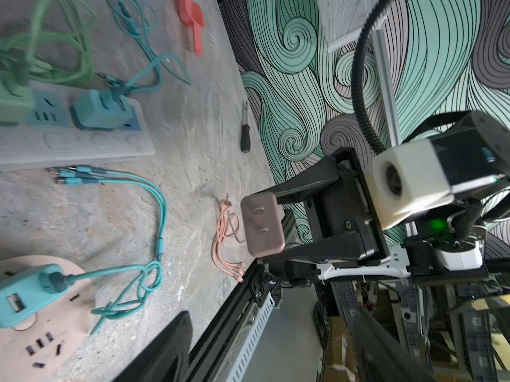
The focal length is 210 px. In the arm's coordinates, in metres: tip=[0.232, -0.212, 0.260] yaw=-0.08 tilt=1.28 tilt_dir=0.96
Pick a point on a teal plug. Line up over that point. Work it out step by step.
Teal plug: at (27, 299)
Going straight down, the gripper lands at: (51, 323)
Gap right in the image ≈ -0.033 m
Gap up in the image ≈ 0.014 m
Image right, in the arm's axes = (cos(yaw), sin(yaw)) = (cos(-0.08), sin(-0.08)) = (0.997, -0.080)
Image up, in the arm's axes = (-sin(yaw), cos(yaw)) = (0.080, 0.997)
Move = gap right × image right + gap up × image up = -0.033 × (0.997, -0.080) + 0.014 × (0.080, 0.997) = (-0.032, 0.017) m
Goal = tip + move = (0.232, -0.212) + (-0.032, 0.017) = (0.200, -0.195) m
Length of the move = √((-0.032)² + 0.017²) = 0.036 m
Already lined up (within 0.02 m)? 0.036 ≥ 0.02, so no
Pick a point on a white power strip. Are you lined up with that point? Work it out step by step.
White power strip: at (47, 144)
Going straight down, the gripper lands at: (51, 323)
Gap right in the image ≈ -0.061 m
Gap up in the image ≈ 0.148 m
Image right, in the arm's axes = (cos(yaw), sin(yaw)) = (cos(-0.08), sin(-0.08)) = (0.997, -0.080)
Image up, in the arm's axes = (-sin(yaw), cos(yaw)) = (0.080, 0.997)
Move = gap right × image right + gap up × image up = -0.061 × (0.997, -0.080) + 0.148 × (0.080, 0.997) = (-0.049, 0.152) m
Goal = tip + move = (0.232, -0.212) + (-0.049, 0.152) = (0.183, -0.060) m
Length of the move = √((-0.049)² + 0.152²) = 0.160 m
Lined up (within 0.02 m)? 0.160 ≥ 0.02, so no
